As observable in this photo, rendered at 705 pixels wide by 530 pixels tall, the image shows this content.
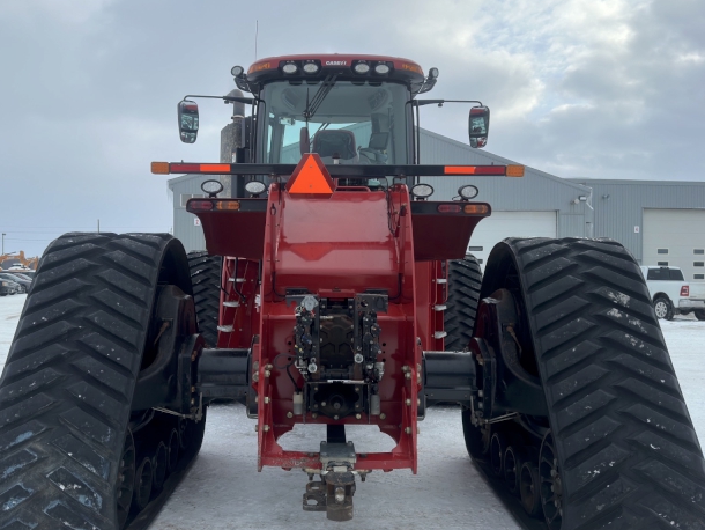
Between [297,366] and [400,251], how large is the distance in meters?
0.80

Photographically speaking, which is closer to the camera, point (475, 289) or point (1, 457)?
point (1, 457)

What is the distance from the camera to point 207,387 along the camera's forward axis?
3.84m

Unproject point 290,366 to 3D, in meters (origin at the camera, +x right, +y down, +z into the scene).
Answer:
(-0.30, 0.49, 3.36)

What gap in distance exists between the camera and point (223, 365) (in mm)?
3836

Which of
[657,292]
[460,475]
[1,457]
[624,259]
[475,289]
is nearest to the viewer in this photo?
[1,457]

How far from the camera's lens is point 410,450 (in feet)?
10.4

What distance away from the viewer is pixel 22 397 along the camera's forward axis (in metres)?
3.02

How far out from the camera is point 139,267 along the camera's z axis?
11.4ft

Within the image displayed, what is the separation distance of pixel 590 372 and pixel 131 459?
2265mm

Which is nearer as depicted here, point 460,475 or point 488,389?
point 488,389

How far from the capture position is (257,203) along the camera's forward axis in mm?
4056

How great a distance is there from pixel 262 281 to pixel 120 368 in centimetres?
77

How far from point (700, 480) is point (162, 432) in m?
2.92

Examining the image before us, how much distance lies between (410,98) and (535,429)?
3160 millimetres

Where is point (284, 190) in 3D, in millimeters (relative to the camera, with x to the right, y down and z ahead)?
(-379, -417, 3908)

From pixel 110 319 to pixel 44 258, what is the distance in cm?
53

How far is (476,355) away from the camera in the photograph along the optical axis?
13.1 feet

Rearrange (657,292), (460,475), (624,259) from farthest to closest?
(657,292), (460,475), (624,259)

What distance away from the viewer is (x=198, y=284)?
736 centimetres

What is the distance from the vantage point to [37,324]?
3203 millimetres

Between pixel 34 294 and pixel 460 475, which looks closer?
pixel 34 294

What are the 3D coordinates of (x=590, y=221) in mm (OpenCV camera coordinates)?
(10218, -1861, 30582)
